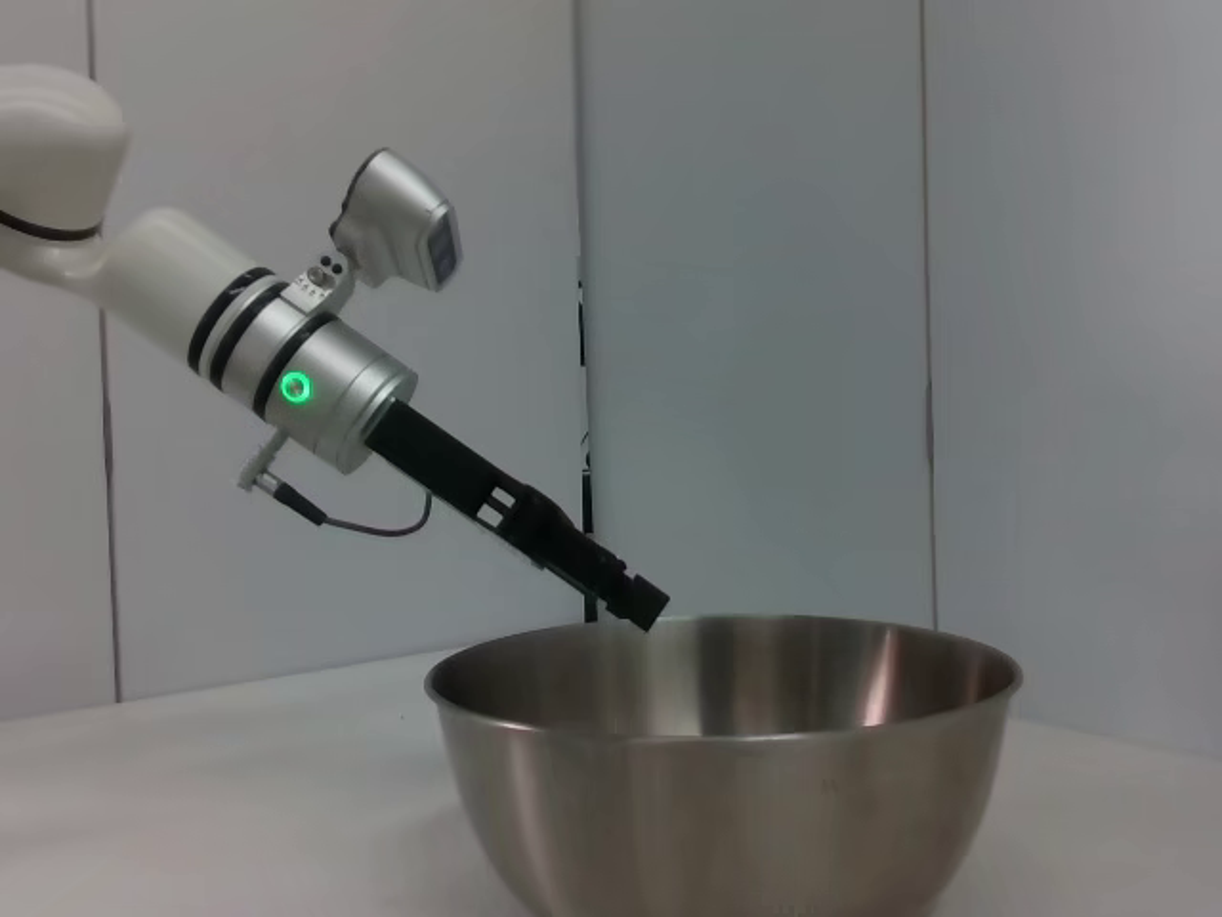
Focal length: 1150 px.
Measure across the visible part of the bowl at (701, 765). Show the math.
True size: about 18.0 cm
Edges: (453, 767), (995, 767)
Apparent size = 995 - 453 = 542 px
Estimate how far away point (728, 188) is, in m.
0.907
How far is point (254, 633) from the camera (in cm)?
89.2
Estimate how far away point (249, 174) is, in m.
0.885
